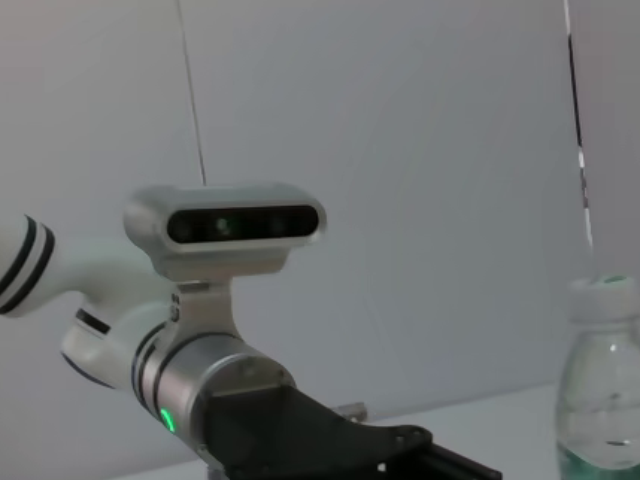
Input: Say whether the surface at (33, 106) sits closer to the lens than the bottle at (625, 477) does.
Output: No
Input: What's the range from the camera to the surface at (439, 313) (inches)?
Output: Roughly 36.6 in
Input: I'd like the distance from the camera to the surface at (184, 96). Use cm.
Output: Roughly 85.1 cm
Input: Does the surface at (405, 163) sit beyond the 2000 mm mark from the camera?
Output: No
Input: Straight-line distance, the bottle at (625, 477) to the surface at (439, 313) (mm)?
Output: Roughly 518 mm
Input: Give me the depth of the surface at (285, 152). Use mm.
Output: Roughly 879 mm
